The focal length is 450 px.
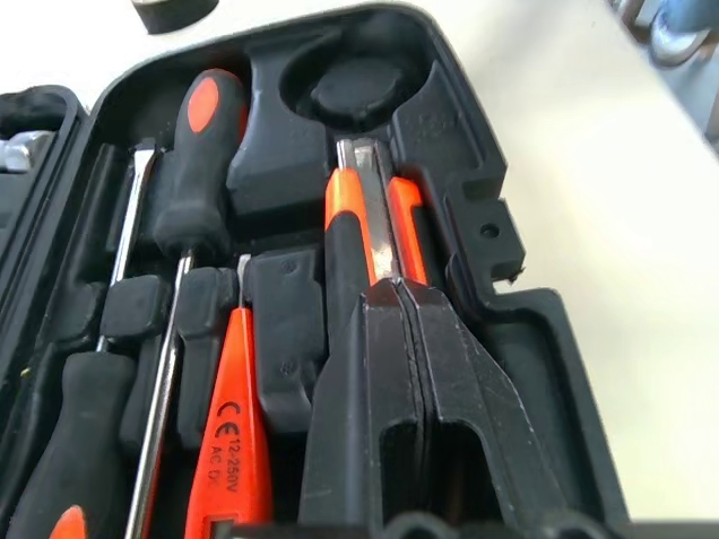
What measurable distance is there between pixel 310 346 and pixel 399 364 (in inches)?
1.94

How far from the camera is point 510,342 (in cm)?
9.9

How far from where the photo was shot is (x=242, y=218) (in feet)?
0.48

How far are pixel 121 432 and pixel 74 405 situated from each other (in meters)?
0.01

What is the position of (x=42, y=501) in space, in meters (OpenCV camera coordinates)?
(-0.072, 0.053, 0.100)

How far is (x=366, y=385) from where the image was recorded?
0.200 feet

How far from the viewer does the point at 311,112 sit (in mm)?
169

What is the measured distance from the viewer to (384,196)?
0.412 feet

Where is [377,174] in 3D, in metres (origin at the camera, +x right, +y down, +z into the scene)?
(0.005, -0.028, 0.131)

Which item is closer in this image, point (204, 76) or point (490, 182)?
point (490, 182)

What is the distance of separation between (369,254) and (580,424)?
5.9cm

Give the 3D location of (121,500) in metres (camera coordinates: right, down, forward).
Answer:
(-0.057, 0.055, 0.105)

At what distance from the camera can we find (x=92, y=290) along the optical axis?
13.7cm

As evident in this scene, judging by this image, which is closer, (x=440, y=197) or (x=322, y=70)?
(x=440, y=197)

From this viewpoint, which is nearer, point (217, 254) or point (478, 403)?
point (478, 403)

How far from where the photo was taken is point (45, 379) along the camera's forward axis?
123 mm

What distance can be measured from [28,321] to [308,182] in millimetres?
91

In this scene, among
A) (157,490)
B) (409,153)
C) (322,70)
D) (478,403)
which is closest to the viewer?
(478,403)

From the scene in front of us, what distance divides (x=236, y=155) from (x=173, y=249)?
0.126 ft

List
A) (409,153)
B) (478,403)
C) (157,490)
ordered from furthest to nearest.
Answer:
(409,153), (157,490), (478,403)

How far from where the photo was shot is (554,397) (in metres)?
0.09

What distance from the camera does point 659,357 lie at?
11.1 cm

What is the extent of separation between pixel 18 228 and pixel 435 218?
0.14 m
